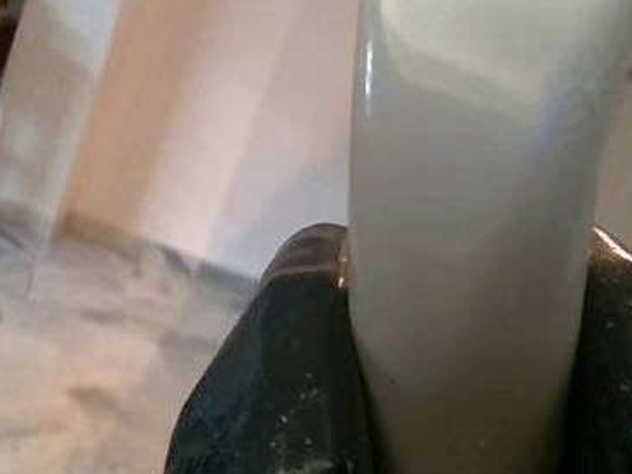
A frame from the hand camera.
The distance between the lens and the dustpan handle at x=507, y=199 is 57 mm.
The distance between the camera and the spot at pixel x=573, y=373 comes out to 63 mm.
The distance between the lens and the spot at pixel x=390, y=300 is 60 mm.
